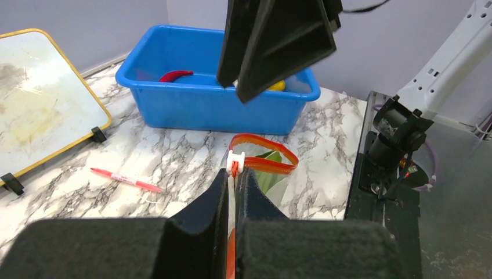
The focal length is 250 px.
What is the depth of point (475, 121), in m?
0.683
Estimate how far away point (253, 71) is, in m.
0.180
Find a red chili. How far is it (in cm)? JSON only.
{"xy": [173, 75], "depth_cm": 67.6}
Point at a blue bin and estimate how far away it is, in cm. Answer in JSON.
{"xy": [190, 104], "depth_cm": 49.0}
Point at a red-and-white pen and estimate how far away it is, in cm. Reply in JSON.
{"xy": [118, 177], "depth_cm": 43.4}
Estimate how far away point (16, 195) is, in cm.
39.4
